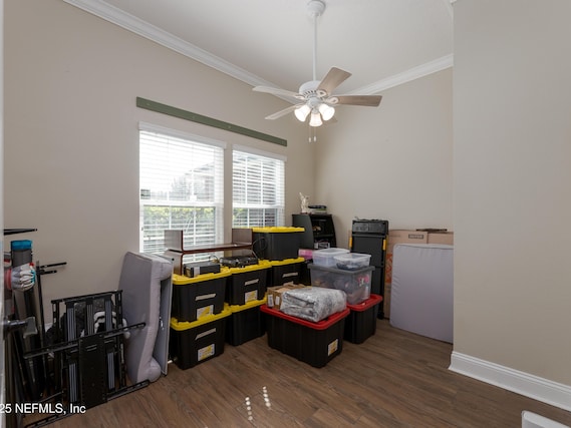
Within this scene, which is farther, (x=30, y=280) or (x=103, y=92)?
(x=103, y=92)

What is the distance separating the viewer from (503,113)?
1.98 meters

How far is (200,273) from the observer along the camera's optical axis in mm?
2438

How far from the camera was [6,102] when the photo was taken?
2.04 meters

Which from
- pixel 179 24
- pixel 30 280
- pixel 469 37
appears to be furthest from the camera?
pixel 179 24

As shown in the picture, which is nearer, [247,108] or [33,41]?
[33,41]

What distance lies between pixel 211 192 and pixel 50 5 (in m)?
2.06

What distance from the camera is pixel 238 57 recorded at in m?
3.19

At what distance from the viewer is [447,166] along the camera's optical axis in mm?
3132

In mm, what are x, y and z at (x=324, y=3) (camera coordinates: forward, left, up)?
(2329, -357, 1888)

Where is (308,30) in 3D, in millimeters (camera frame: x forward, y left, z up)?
(2692, -245, 1897)

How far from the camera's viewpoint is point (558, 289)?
5.75 feet

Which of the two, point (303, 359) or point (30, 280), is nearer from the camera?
point (30, 280)

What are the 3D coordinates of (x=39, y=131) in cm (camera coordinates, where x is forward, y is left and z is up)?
(218, 196, 66)

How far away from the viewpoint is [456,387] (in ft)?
6.42

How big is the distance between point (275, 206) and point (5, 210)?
279 centimetres

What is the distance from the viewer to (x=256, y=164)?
3.79m

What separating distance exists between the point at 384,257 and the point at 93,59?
3723 millimetres

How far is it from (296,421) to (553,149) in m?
2.56

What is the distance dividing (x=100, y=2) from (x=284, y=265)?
122 inches

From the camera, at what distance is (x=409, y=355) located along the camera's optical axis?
242 cm

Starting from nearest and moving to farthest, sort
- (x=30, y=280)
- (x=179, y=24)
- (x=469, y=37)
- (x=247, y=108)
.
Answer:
(x=30, y=280) → (x=469, y=37) → (x=179, y=24) → (x=247, y=108)

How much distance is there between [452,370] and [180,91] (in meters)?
3.82
